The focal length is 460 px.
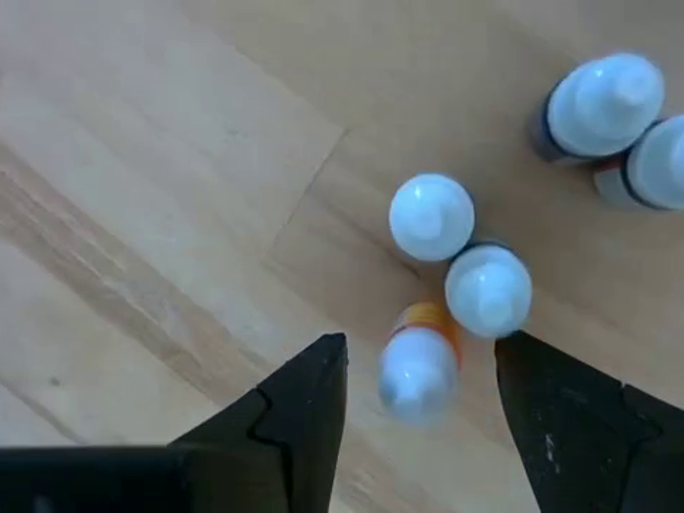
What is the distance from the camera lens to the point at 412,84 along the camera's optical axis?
120 millimetres

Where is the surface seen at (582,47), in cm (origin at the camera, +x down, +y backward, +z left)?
(-5.1, -10.9, -5.9)

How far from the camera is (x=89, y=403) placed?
0.516 ft

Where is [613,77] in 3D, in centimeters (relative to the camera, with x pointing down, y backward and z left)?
(-3.0, -7.3, -4.5)

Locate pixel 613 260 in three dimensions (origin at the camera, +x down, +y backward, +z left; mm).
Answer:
(1, -113, -70)

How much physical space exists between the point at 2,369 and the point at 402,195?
0.154 metres

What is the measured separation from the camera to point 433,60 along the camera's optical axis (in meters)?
0.118

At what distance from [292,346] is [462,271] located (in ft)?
0.210

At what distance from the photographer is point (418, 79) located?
11.9 centimetres

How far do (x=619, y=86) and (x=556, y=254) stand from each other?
53mm

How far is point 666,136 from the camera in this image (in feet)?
0.254

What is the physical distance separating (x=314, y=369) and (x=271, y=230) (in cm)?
6.0

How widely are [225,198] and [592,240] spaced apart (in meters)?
0.101

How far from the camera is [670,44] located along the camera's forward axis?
104 millimetres

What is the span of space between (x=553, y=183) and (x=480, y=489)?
8.9 cm

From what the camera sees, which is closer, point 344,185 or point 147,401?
point 344,185

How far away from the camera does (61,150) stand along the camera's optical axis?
0.481 ft

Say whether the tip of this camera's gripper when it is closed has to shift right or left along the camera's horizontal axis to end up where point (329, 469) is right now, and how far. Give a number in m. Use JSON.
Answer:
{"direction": "left", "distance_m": 0.020}

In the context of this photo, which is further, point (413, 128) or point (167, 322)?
point (167, 322)

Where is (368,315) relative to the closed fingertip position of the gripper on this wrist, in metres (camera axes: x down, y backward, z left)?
(-0.004, -0.022, 0.011)

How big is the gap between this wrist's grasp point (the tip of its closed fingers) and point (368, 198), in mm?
42

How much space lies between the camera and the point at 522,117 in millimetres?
114

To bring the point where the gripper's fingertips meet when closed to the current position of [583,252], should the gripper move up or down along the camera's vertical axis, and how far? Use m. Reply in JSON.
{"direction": "up", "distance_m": 0.021}

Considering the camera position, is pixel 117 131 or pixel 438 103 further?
pixel 117 131

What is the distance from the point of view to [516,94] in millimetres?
114
